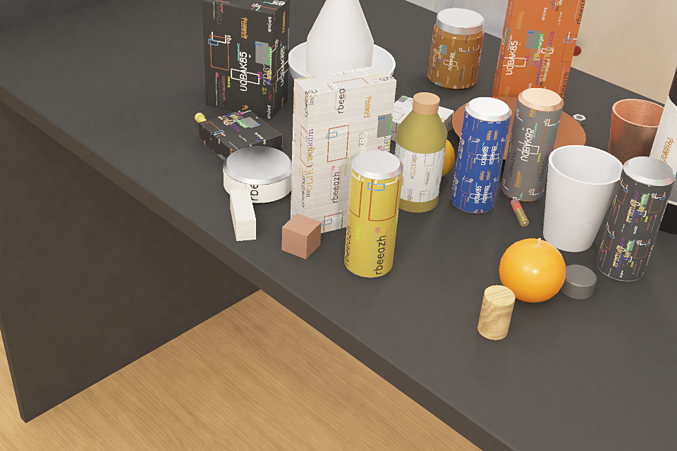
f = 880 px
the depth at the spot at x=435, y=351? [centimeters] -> 86.5
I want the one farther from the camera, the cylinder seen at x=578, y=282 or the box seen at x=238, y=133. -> box
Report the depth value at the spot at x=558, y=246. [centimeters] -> 101.1
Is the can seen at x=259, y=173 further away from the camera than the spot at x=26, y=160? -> no
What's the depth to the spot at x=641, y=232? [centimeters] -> 92.5
